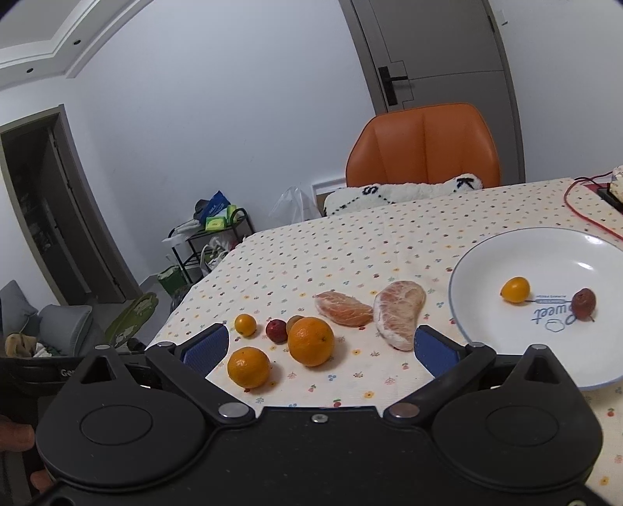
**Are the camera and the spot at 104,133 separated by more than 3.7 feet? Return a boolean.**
True

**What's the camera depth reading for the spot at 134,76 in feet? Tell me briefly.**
Roughly 5.1 feet.

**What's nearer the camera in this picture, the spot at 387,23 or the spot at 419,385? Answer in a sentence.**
Pretty sure it's the spot at 419,385.

